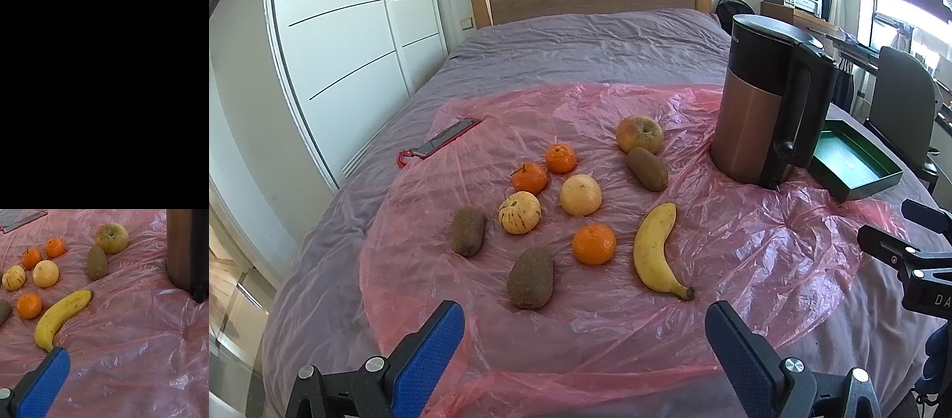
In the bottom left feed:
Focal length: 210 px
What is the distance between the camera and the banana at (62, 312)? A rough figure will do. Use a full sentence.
From the lens, the banana at (62, 312) is about 0.32 m away.
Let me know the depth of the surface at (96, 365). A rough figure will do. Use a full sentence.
The photo places the surface at (96, 365) at a depth of 0.25 m.
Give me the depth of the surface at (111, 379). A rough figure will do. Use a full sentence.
The camera is separated from the surface at (111, 379) by 0.23 m.
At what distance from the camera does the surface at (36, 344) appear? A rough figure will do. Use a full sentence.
In camera coordinates, the surface at (36, 344) has a depth of 0.30 m.
